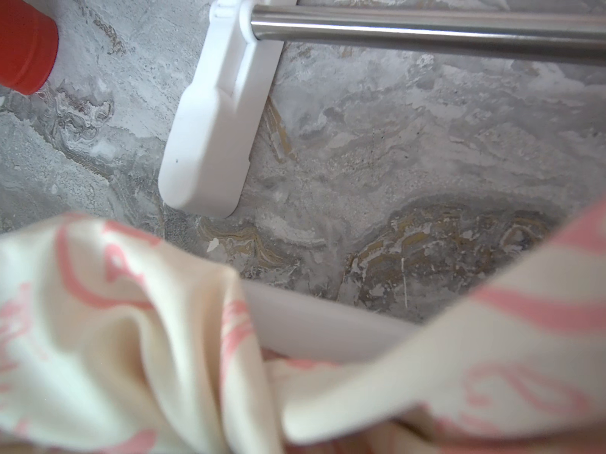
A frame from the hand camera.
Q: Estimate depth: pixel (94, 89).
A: About 24.3 centimeters.
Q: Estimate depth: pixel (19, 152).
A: About 28.4 centimeters.
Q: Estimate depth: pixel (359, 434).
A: About 6.2 centimeters.
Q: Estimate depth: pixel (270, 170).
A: About 17.0 centimeters.
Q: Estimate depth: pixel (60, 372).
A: About 6.0 centimeters.
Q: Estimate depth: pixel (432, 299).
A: About 13.1 centimeters.
